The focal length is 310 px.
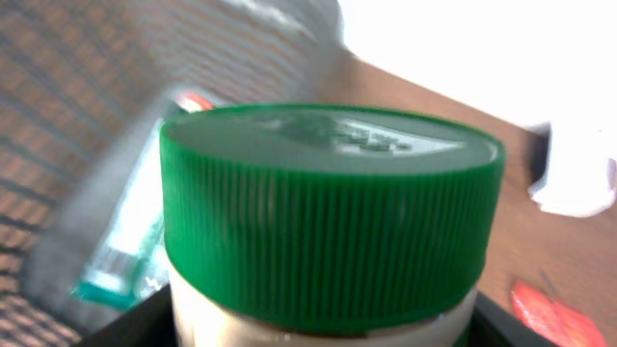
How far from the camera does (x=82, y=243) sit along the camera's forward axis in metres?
0.410

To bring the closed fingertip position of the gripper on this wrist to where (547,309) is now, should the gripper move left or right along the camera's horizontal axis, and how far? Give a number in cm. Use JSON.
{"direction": "right", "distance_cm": 34.2}

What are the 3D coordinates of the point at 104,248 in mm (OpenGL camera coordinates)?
(-271, -98, -407)

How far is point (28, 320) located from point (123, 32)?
361 mm

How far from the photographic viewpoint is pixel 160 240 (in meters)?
0.414

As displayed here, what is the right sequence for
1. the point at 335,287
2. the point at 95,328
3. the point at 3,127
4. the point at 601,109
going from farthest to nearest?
the point at 601,109, the point at 95,328, the point at 3,127, the point at 335,287

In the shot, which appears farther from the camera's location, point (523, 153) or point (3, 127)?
point (523, 153)

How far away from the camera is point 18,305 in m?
0.369

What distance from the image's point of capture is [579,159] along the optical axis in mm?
476

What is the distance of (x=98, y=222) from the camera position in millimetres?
423

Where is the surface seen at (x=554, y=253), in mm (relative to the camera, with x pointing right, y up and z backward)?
(391, -127, -496)

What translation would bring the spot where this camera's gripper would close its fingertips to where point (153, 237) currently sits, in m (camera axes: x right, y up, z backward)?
(-0.208, -0.051, -0.319)

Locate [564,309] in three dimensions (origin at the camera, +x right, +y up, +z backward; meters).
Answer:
(0.372, -0.200, -0.456)

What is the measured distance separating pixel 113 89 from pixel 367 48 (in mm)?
430

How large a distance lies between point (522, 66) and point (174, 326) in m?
0.597

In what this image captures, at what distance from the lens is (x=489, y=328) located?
62 mm

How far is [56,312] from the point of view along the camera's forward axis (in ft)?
1.225

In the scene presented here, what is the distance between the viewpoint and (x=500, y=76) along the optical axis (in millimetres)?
525

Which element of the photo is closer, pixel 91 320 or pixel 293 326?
pixel 293 326

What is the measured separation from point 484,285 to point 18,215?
2.058ft

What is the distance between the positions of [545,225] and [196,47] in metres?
0.620

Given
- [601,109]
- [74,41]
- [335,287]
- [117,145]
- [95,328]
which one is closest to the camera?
[335,287]

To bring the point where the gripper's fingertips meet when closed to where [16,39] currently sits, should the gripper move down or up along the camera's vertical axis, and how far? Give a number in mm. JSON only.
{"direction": "up", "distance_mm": 160}

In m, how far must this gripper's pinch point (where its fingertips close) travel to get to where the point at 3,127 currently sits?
0.388

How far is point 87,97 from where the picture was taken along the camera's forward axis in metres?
0.382

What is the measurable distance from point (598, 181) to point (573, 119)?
123mm

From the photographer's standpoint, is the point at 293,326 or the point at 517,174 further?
the point at 517,174
